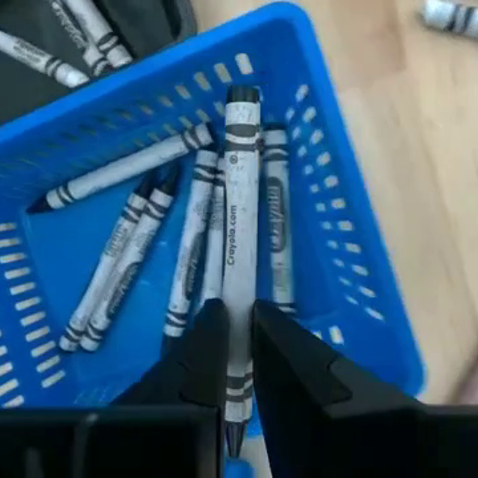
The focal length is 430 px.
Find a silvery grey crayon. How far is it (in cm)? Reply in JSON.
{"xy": [134, 251], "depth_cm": 17.9}
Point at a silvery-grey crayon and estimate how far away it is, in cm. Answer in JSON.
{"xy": [129, 218], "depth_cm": 17.9}
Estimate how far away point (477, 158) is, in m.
0.155
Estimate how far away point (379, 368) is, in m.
0.123
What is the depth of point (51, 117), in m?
0.132
